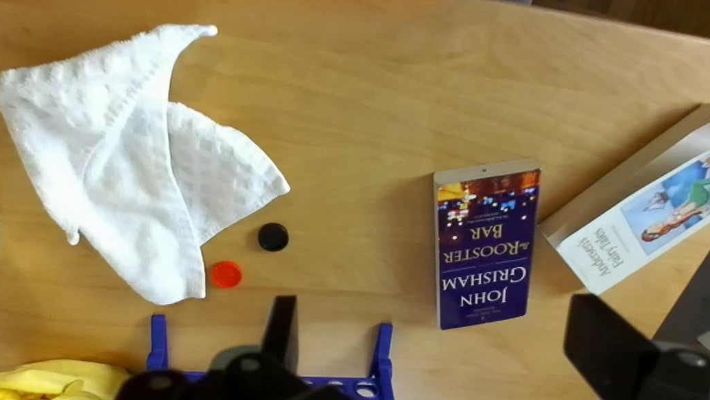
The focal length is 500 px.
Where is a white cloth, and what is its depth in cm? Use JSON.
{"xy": [111, 151], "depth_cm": 44.0}
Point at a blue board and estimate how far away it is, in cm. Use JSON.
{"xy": [384, 367], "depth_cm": 59.8}
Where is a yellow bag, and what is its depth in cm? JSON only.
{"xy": [60, 392], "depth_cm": 55.9}
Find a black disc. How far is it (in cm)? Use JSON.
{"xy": [272, 236], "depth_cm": 51.9}
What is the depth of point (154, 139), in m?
0.43
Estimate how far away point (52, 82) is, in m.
0.36
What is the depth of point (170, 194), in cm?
46.4
